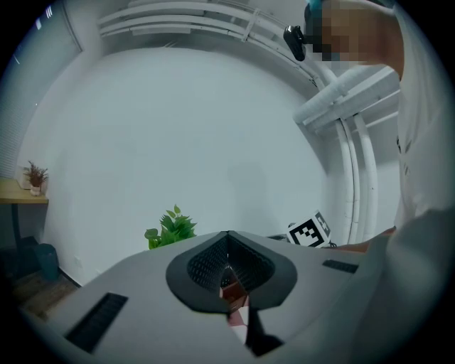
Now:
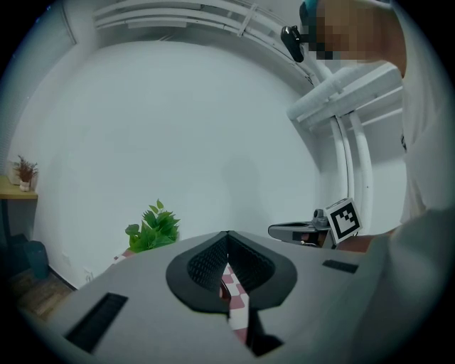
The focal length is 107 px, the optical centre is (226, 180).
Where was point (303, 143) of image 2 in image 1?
[310, 146]
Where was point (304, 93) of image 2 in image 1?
[309, 97]
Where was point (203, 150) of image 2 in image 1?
[215, 157]
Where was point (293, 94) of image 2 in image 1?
[298, 98]
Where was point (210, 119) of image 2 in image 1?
[220, 127]
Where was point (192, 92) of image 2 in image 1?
[202, 100]
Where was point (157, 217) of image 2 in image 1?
[174, 222]
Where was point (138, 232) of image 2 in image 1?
[158, 236]
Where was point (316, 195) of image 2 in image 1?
[322, 198]
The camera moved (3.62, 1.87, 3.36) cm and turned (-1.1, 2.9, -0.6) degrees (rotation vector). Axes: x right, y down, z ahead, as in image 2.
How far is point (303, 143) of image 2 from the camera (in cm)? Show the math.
In image 1: (310, 146)
Lens distortion: too large to triangulate
Depth ≈ 90.1 cm
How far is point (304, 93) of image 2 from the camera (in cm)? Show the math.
In image 1: (309, 97)
Lens distortion: too large to triangulate
Depth ≈ 113.1 cm
